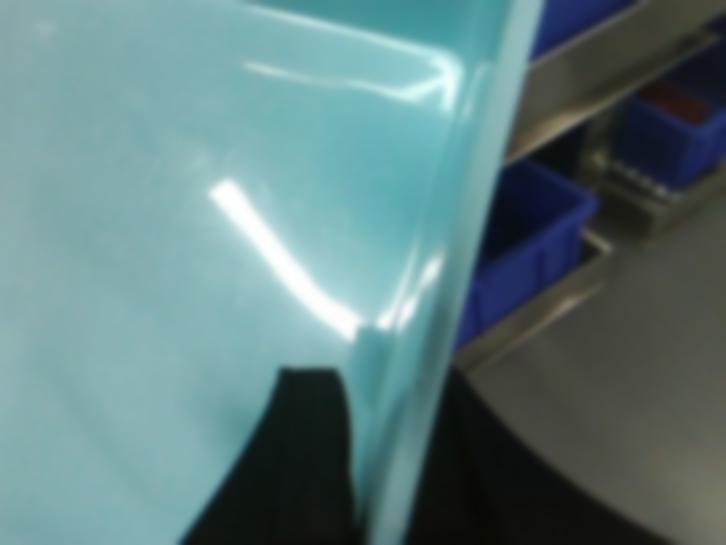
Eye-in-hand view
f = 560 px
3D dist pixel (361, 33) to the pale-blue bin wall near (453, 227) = 4 inches
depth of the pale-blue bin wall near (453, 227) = 4 inches
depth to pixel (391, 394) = 4 inches
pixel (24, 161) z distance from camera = 7 inches
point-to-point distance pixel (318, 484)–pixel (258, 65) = 5 inches
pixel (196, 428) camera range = 6 inches
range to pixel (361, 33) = 7 inches
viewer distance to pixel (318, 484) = 3 inches
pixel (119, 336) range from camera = 6 inches
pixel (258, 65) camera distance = 7 inches
